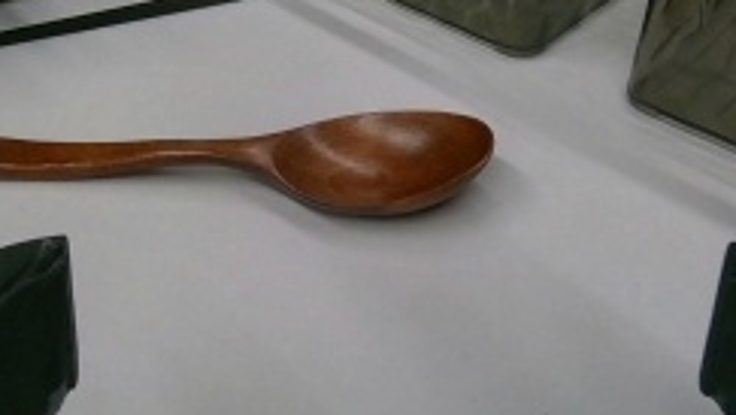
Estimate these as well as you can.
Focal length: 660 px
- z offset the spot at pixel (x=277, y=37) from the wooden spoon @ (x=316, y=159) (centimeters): 7.0
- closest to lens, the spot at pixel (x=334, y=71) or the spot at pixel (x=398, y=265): spot at pixel (x=398, y=265)
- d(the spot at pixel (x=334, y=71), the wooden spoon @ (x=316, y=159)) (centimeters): 6.2
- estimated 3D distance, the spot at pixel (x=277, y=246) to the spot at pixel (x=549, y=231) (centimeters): 7.7
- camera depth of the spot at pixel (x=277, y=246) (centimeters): 19.0
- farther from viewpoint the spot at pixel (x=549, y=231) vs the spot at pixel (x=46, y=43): spot at pixel (x=46, y=43)
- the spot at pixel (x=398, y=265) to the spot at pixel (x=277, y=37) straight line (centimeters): 12.8
